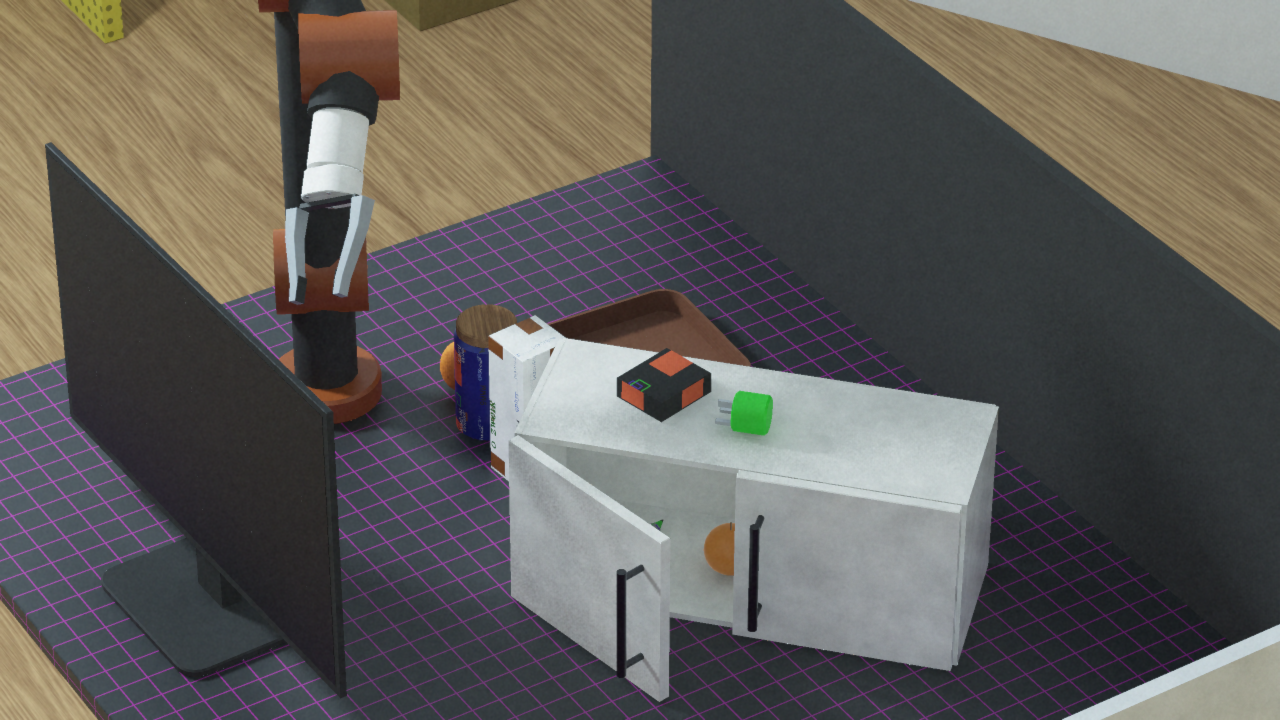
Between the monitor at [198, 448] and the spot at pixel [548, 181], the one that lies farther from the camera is the spot at pixel [548, 181].
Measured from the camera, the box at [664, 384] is 4.60 m away.
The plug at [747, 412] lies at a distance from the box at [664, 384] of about 0.11 m.
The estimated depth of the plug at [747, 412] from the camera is 4.54 m.
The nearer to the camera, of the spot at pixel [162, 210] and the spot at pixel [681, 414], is the spot at pixel [681, 414].
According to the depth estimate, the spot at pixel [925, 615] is 4.55 m from the camera.
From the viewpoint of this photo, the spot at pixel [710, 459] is 4.53 m away.
